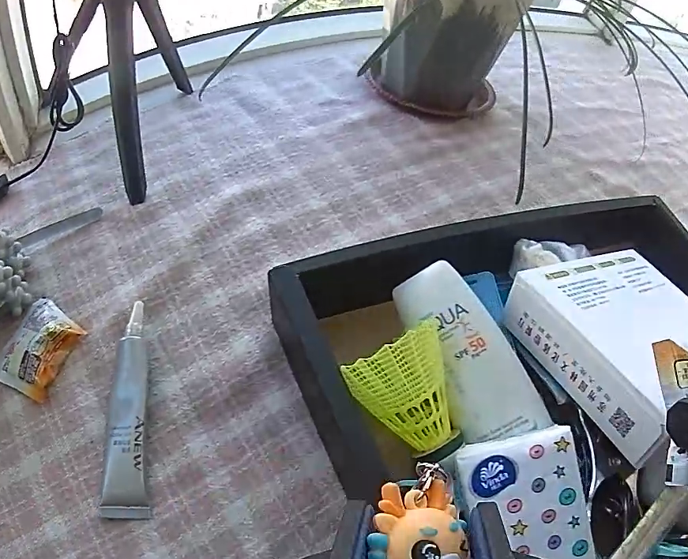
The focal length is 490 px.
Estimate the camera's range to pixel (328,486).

Approx. 9.1 inches

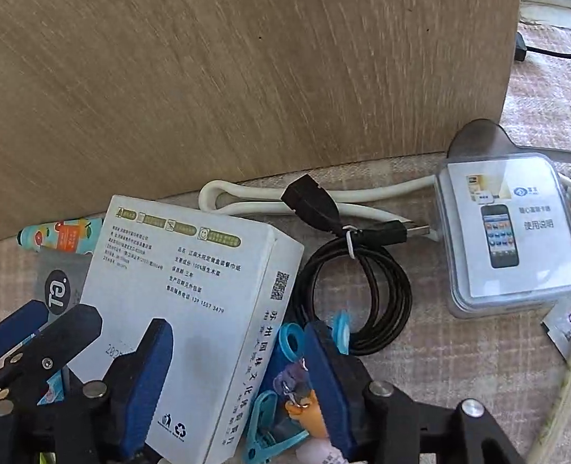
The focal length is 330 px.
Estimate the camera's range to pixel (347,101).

Approx. 5.3 inches

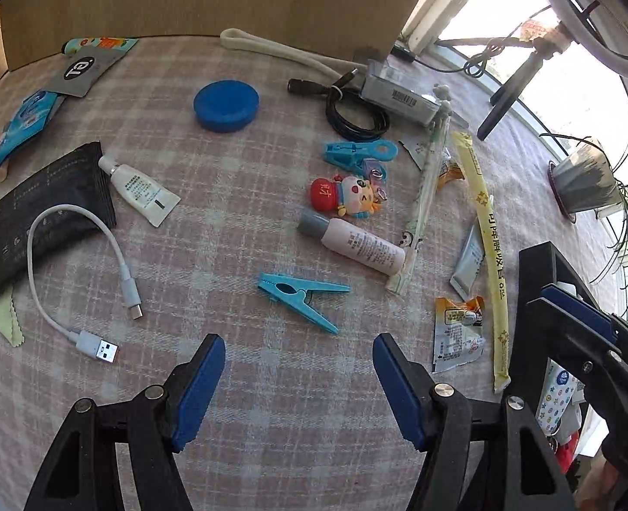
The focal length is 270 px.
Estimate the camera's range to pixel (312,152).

Approx. 7.5 inches

